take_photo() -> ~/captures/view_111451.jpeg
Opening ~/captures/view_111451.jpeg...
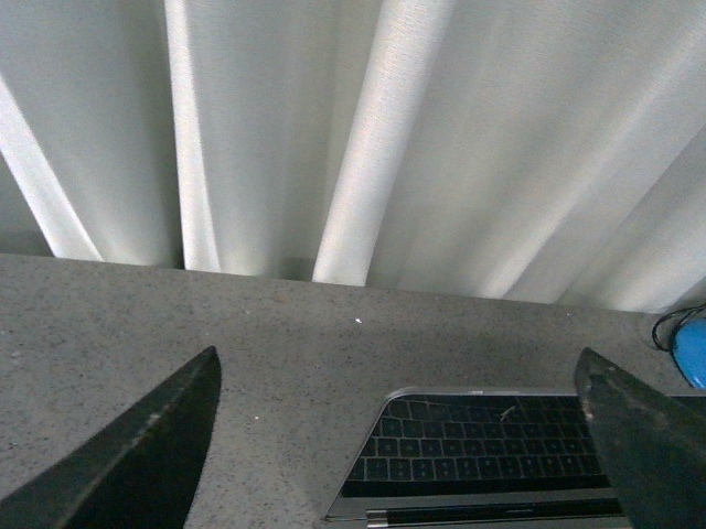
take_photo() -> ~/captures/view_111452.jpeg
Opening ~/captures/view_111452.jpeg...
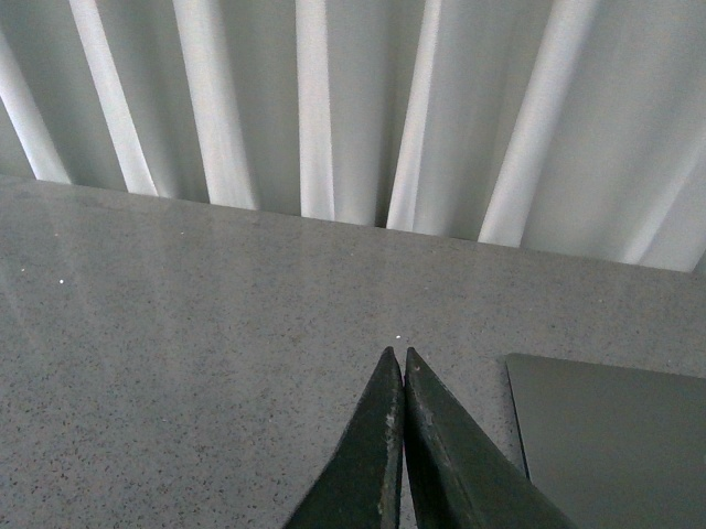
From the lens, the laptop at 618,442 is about 35.3cm away.
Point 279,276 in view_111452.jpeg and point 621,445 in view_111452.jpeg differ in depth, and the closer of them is point 621,445 in view_111452.jpeg.
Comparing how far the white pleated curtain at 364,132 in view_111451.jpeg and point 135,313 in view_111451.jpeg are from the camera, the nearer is the white pleated curtain at 364,132 in view_111451.jpeg.
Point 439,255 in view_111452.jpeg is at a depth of 58.2cm.
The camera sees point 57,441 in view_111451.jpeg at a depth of 31.5cm.
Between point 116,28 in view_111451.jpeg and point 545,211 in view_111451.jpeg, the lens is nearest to point 116,28 in view_111451.jpeg.
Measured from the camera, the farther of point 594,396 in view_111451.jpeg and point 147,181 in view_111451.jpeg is point 147,181 in view_111451.jpeg.
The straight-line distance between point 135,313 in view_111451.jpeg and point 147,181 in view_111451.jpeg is 11.9cm.
